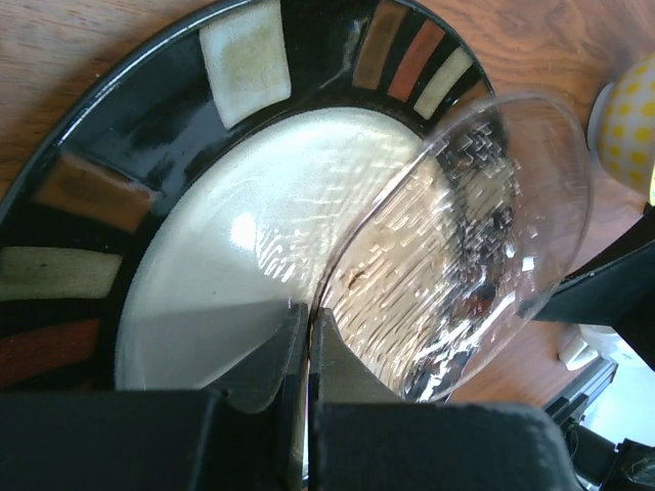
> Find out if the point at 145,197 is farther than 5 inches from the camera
nope
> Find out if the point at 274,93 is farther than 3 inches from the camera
yep
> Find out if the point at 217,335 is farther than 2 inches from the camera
yep
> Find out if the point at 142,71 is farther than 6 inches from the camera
nope
